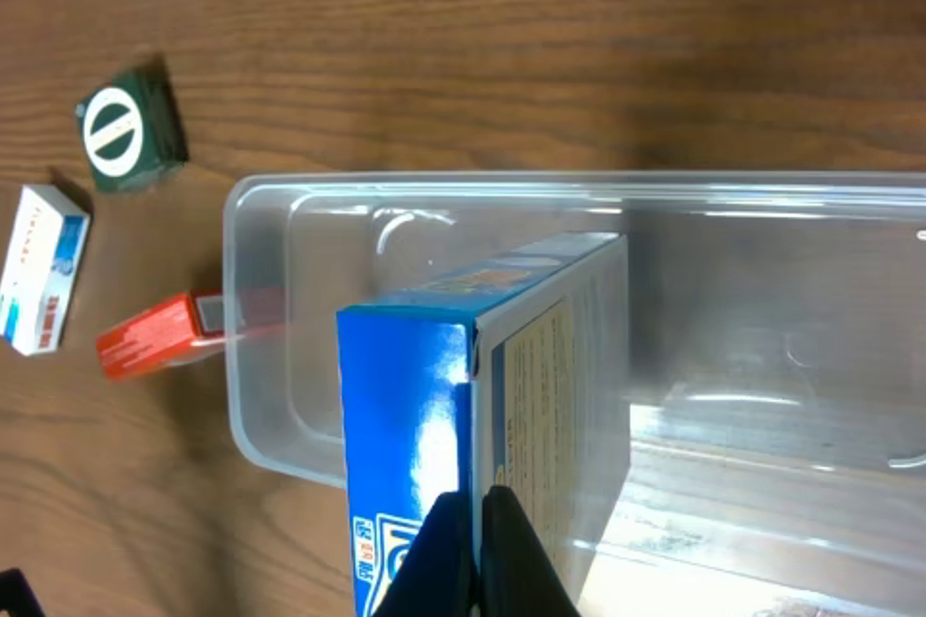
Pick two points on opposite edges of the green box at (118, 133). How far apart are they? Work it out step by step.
Actual size ≈ 6.6 cm
Endpoints: (84, 144), (178, 116)
Size in the image = sqrt((178 - 84)^2 + (144 - 116)^2) = 98 px
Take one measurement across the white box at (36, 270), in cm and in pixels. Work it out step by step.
Actual size ≈ 5.6 cm
Endpoints: (4, 262), (73, 279)
Size in the image = sqrt((73 - 4)^2 + (279 - 262)^2) = 71 px
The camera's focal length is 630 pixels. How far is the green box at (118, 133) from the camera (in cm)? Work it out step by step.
Depth = focal length * actual size / size in the image = 630 * 6.6 / 98 = 42.4 cm
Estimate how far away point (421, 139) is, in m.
0.339
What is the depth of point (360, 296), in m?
0.360
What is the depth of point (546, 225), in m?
0.309
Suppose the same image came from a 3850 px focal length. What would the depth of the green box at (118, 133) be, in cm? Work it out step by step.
Depth = focal length * actual size / size in the image = 3850 * 6.6 / 98 = 259.3 cm
